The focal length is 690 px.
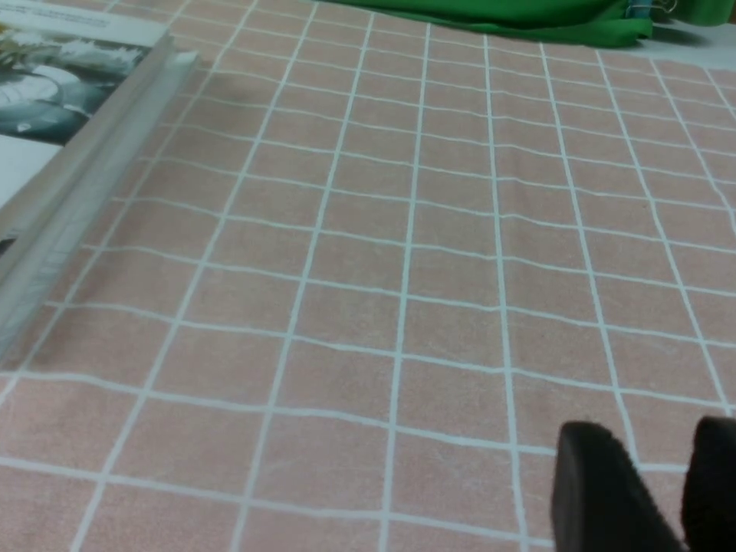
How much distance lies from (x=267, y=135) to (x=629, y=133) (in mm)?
238

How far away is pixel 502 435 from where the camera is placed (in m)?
0.256

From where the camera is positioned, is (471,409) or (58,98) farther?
(58,98)

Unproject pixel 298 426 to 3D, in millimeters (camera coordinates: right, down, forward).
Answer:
(-25, 54, 252)

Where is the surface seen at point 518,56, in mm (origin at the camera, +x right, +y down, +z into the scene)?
(116, -170, 537)

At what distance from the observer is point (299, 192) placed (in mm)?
365

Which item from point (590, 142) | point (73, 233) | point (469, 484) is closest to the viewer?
point (469, 484)

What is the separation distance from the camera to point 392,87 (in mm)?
471

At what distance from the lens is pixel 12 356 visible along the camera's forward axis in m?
0.266

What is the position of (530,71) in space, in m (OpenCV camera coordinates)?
(0.122, -0.153, 0.518)

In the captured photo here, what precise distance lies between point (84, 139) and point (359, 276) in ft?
0.470

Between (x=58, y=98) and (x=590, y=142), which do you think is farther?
(x=590, y=142)

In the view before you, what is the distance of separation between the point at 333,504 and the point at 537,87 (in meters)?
0.367

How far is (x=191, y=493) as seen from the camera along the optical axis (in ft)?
0.748

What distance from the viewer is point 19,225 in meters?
0.289

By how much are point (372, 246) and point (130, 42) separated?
19.4cm

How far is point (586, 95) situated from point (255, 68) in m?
0.233

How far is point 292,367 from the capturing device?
0.273 metres

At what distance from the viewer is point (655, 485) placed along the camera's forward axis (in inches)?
9.61

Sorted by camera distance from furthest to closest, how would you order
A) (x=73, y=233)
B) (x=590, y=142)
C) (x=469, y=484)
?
(x=590, y=142)
(x=73, y=233)
(x=469, y=484)

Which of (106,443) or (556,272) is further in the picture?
(556,272)

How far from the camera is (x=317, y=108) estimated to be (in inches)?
17.24

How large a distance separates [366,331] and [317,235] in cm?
6.8
